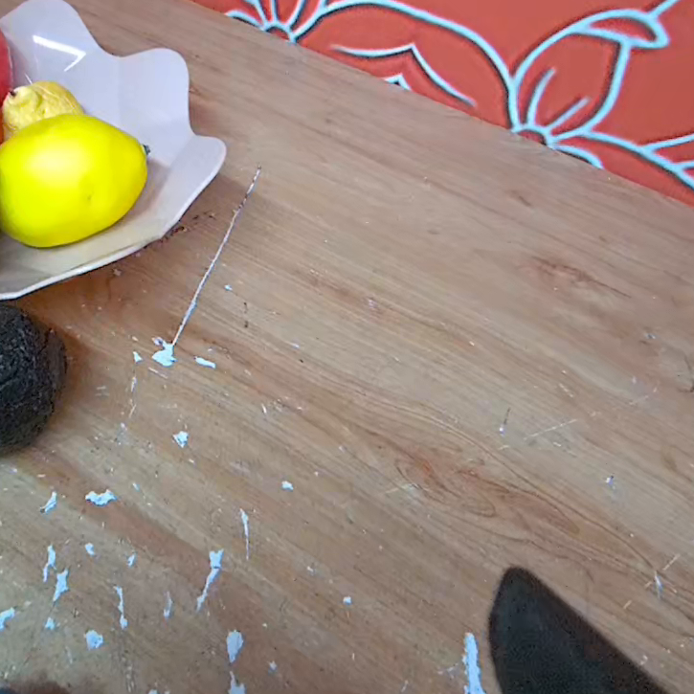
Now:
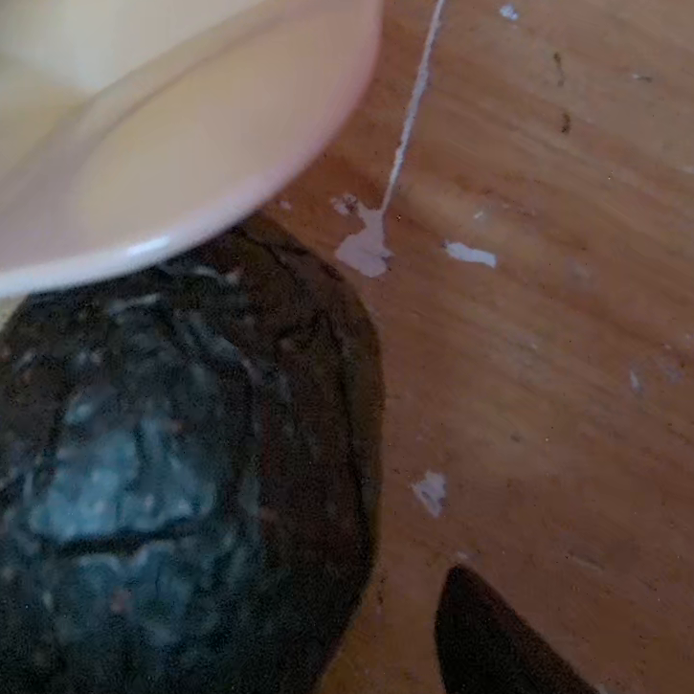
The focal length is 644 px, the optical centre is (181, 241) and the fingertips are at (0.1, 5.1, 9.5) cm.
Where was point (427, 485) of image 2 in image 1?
[179, 436]
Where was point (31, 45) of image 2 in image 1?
[40, 266]
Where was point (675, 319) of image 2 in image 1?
[282, 391]
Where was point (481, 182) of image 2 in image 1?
[212, 339]
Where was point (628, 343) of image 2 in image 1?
[263, 397]
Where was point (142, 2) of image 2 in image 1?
[82, 255]
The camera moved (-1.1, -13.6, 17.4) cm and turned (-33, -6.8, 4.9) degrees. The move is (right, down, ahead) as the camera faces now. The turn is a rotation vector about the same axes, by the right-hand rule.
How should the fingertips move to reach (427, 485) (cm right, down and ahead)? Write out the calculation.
Same point in image 1: (179, 436)
Lens distortion: small
Without the rotation = (179, 436) rotated by (33, 6.8, -4.9) degrees = (258, 50)
Disparity in y = 50 - 485 = -435 px
Pixels from centre = 50 - 241 = -191 px
Depth = (focal length × move down - pixels from centre × move ahead) / disparity = (644 × (-13.6) - (-191) × 17.4) / (-435) = (-8758.4 - (-3323.4)) / (-435) = -5435 / (-435) = 12.5 cm
Right of the camera ≈ 4.8 cm
Down from the camera ≈ 4.4 cm
From the fingertips = (right, down, depth) - fingertips = (4.8, 4.4, 12.5) - (0.1, 5.1, 9.5) = (4.7, -0.7, 3.0) cm
Between the fingers? no
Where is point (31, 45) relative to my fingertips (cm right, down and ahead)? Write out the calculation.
Same point in image 1: (40, 266)
Lens distortion: small, but non-square pixels can throw off triangulation
Depth by eye ≈ 12.1 cm
Right of the camera ≈ -2.8 cm
Down from the camera ≈ -3.4 cm
From the fingertips = (right, down, depth) - fingertips = (-2.8, -3.4, 12.1) - (0.1, 5.1, 9.5) = (-2.9, -8.5, 2.6) cm
Between the fingers? no
